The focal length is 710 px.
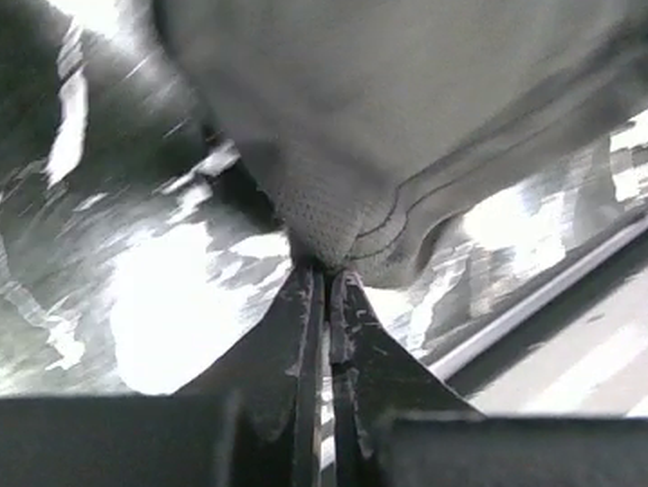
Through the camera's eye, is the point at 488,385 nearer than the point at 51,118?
No

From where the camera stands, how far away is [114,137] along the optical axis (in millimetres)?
128

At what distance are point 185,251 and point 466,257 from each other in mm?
98

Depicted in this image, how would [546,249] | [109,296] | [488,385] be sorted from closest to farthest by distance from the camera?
[109,296], [546,249], [488,385]

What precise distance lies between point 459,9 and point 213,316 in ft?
0.300

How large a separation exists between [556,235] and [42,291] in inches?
6.75

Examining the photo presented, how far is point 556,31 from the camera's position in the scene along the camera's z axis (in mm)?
184

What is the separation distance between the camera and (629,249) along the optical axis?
303 millimetres

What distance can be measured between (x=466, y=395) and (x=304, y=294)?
0.160 meters

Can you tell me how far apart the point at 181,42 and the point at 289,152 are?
36 mm

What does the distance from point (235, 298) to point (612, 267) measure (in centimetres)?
19.3

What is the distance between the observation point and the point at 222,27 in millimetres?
128

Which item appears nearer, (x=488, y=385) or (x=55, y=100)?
(x=55, y=100)

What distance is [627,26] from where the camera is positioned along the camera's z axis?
0.658 feet

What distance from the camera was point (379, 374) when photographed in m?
0.090

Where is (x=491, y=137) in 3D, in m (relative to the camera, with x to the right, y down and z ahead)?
(0.046, -0.029, 0.192)

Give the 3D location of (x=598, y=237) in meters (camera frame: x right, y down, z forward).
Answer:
(0.106, -0.003, 0.269)

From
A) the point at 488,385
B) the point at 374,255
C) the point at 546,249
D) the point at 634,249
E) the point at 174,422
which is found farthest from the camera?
the point at 634,249

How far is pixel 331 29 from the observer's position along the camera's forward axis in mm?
143

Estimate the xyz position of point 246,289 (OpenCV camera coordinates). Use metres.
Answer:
(-0.018, 0.011, 0.169)

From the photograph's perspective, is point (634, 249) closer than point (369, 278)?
No

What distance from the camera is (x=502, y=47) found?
0.174 m

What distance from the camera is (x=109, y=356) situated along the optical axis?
15.6 centimetres
